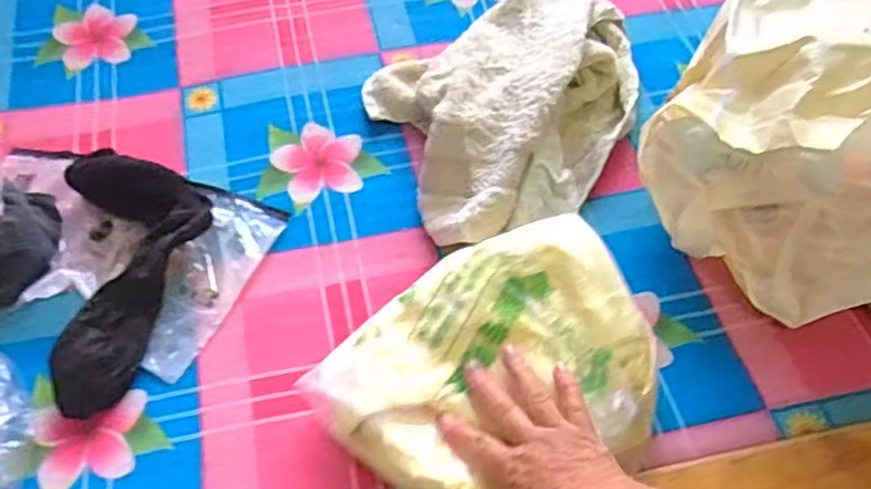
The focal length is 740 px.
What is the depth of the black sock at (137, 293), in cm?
66.5
